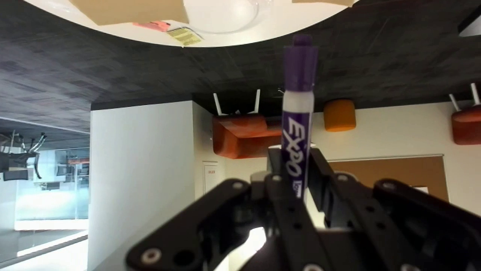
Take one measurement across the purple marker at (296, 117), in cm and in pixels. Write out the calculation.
Physical size ≈ 1.6 cm
Endpoints: (281, 117), (311, 118)
Size in the image = √((311 - 281)² + (118 - 117)²) = 30 px
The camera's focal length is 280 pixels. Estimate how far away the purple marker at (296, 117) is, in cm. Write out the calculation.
Distance = focal length · physical size / size in the image = 280 · 1.6 / 30 = 14.9 cm
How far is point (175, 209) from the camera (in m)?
3.492
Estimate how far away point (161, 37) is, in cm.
56.4
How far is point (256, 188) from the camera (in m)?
0.128
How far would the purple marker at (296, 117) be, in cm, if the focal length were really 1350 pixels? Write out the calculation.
Distance = focal length · physical size / size in the image = 1350 · 1.6 / 30 = 72.0 cm
